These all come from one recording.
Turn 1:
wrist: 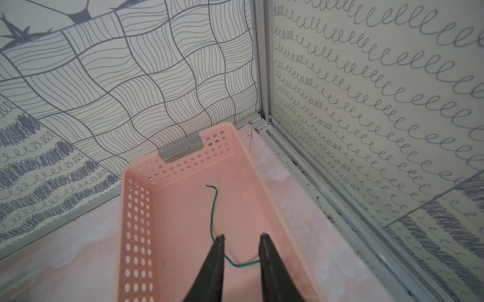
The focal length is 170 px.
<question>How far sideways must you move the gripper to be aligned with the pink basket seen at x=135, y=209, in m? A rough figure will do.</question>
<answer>Left by 0.17 m.</answer>
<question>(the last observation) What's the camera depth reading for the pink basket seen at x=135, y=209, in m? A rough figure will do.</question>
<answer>~0.28 m.</answer>
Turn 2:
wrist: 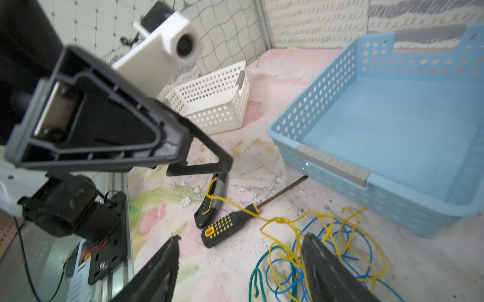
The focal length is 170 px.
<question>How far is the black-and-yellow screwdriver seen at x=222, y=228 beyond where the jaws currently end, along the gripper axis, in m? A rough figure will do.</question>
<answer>~0.11 m.</answer>
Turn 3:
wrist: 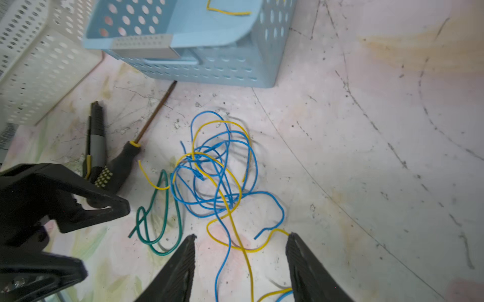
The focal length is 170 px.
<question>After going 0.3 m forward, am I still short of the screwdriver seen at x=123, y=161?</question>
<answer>No.</answer>
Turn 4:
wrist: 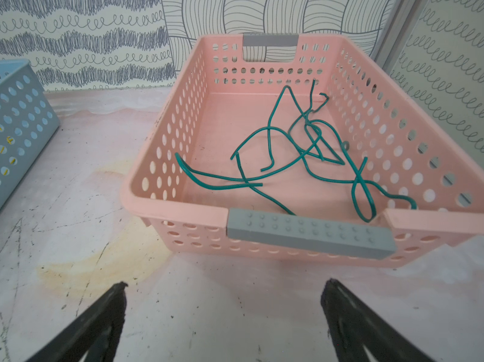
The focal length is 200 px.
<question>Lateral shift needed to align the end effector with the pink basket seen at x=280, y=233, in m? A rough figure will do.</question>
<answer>Right by 0.03 m.</answer>
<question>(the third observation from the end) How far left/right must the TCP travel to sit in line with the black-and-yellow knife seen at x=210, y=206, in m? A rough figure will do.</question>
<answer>Left by 0.05 m.</answer>
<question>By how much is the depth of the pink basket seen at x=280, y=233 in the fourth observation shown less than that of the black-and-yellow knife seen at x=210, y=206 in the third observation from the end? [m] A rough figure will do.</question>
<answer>0.19 m.</answer>
